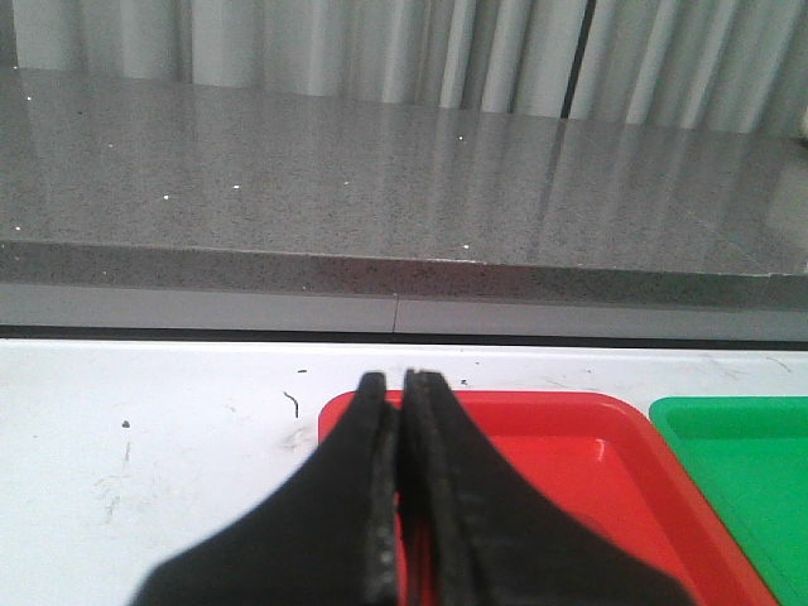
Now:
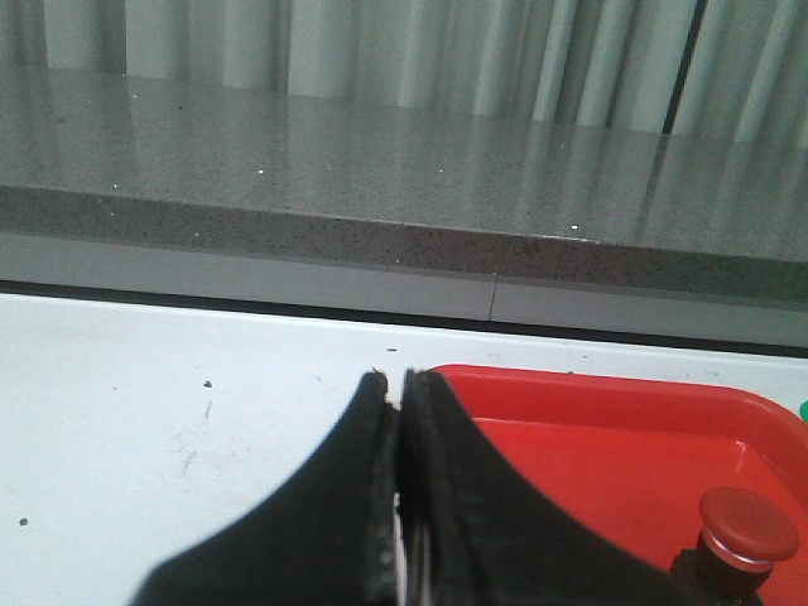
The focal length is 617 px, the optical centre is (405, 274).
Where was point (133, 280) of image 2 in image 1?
[44, 316]
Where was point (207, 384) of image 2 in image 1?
[125, 424]
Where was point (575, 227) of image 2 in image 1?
[467, 247]
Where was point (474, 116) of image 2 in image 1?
[382, 105]
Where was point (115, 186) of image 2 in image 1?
[17, 228]
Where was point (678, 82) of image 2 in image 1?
[574, 69]
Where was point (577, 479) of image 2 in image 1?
hidden
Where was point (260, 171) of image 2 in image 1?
[166, 196]
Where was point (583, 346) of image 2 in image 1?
[477, 352]
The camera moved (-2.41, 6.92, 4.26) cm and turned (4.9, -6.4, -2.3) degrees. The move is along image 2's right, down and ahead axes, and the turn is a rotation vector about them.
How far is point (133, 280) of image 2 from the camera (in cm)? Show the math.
Match in image 1: (44, 316)
Lens distortion: small
With the camera's turn undone = (44, 316) rotated by (-4.9, 6.4, 2.3) degrees = (126, 353)
Disparity in y = 353 - 280 = 73 px
Pixels from centre = 353 - 274 = 79 px
Depth = (focal length · move down - pixels from centre · move ahead) / disparity = (617 · 6.92 - 79 · 4.26) / 73 = (4269.64 - 336.54) / 73 = 3933.1 / 73 = 53.9 cm
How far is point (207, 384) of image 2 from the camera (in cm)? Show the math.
Match in image 1: (125, 424)
Lens distortion: small
With the camera's turn undone = (125, 424) rotated by (-4.9, 6.4, 2.3) degrees = (192, 463)
Disparity in y = 463 - 384 = 79 px
Pixels from centre = 463 - 274 = 189 px
Depth = (focal length · move down - pixels from centre · move ahead) / disparity = (617 · 6.92 - 189 · 4.26) / 79 = (4269.64 - 805.14) / 79 = 3464.5 / 79 = 43.9 cm
